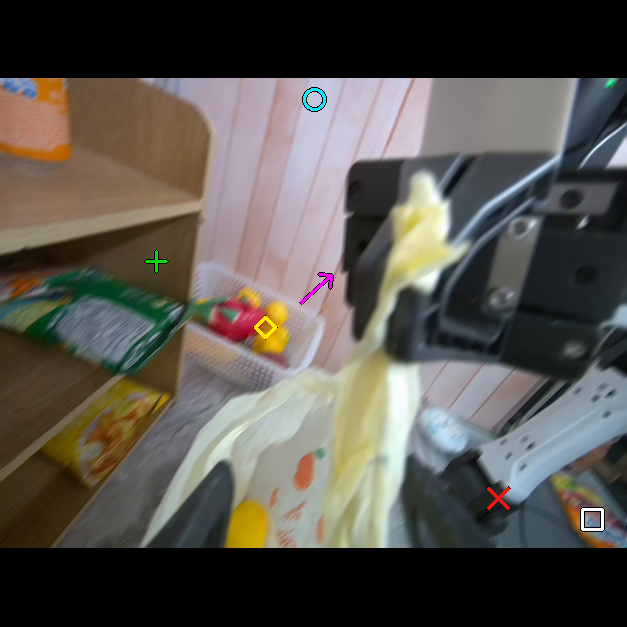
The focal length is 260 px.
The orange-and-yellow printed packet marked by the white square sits 536mm from the camera.
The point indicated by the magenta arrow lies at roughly 650mm from the camera.
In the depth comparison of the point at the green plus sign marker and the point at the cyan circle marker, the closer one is the point at the green plus sign marker.
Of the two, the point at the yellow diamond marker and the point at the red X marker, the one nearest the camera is the point at the red X marker.
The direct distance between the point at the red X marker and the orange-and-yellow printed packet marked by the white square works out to 441mm.
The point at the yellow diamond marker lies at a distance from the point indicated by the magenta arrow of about 201mm.
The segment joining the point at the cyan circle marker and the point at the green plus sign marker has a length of 429mm.
